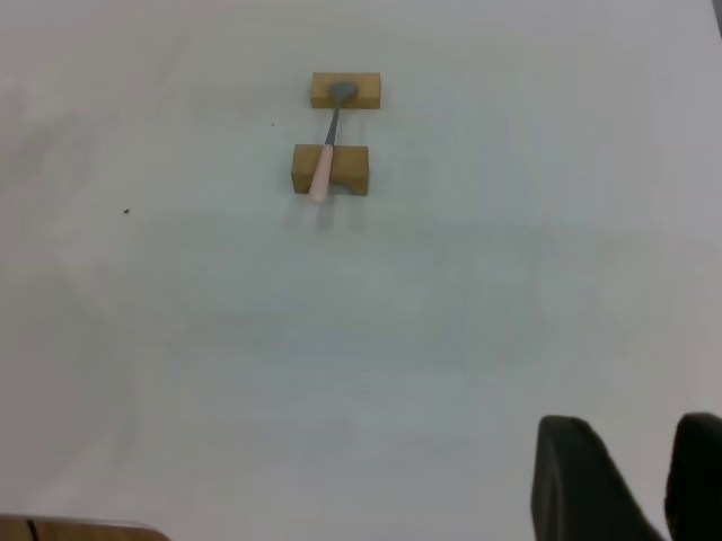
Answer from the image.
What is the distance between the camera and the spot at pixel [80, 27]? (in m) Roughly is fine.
Approximately 0.71 m.
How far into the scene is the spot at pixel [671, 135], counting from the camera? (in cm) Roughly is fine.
It's roughly 62 cm from the lens.
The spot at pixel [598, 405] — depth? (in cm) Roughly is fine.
About 49 cm from the camera.
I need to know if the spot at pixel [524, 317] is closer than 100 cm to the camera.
yes
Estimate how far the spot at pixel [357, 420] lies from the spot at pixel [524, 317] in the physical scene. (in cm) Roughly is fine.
I get 15 cm.
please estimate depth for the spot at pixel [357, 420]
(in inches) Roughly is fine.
About 19 in from the camera.
